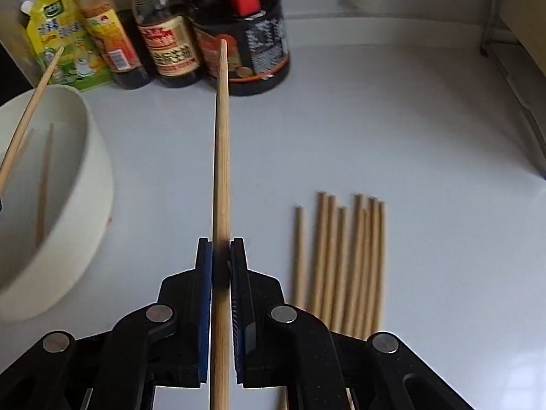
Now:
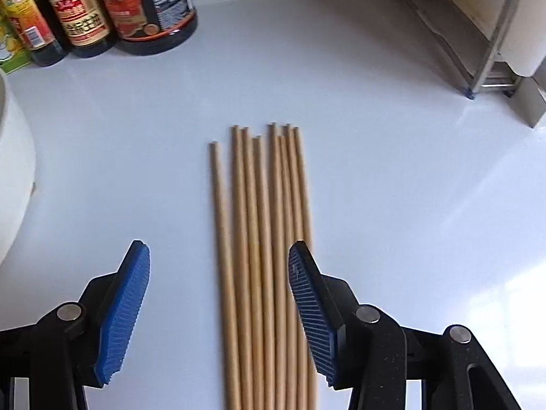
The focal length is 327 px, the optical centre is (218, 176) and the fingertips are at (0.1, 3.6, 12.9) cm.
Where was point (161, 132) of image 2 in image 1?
[247, 187]
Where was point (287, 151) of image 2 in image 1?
[371, 226]
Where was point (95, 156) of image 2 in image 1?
[177, 199]
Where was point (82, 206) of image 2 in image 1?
[160, 248]
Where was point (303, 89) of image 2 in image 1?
[392, 158]
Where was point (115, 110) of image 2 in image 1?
[201, 153]
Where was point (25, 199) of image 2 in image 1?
[100, 229]
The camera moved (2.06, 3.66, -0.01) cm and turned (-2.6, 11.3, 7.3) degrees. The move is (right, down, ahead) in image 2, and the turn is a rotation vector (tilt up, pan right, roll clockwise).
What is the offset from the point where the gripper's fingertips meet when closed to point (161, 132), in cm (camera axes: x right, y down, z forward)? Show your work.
Same point in image 1: (247, 187)
Lens distortion: small
Without the rotation = (247, 187) rotated by (2.6, -11.3, -7.3) degrees = (183, 172)
Shift in y = 172 - 132 = 40 px
Pixels from centre = 172 - 176 = -4 px
Depth = (focal length * move down - pixels from centre * move ahead) / shift = (327 * 3.66 - (-4) * (-0.01)) / 40 = (1196.82 - 0.04) / 40 = 1196.78 / 40 = 29.9 cm
Right of the camera = (x - centre x) * depth / focal length = (161 - 218) * 29.9 / 327 = -5.2 cm
Down from the camera = (y - centre y) * depth / focal length = (132 - 176) * 29.9 / 327 = -4.0 cm
Offset = (right, down, depth) - fingertips = (-5.2, -4.0, 29.9) - (0.1, 3.6, 12.9) = (-5.3, -7.6, 17.0) cm
Between the fingers? no
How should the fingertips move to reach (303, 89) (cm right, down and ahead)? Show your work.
Same point in image 1: (392, 158)
Lens distortion: large, but it mostly cancels out here
Without the rotation = (392, 158) rotated by (2.6, -11.3, -7.3) degrees = (313, 129)
Shift in y = 129 - 89 = 40 px
Pixels from centre = 129 - 176 = -47 px
Depth = (focal length * move down - pixels from centre * move ahead) / shift = (327 * 3.66 - (-47) * (-0.01)) / 40 = (1196.82 - 0.47) / 40 = 1196.35 / 40 = 29.9 cm
Right of the camera: about 8.1 cm
Down from the camera: about -8.3 cm
Offset = (right, down, depth) - fingertips = (8.1, -8.3, 29.9) - (0.1, 3.6, 12.9) = (8.0, -11.9, 17.0) cm
Between the fingers? no
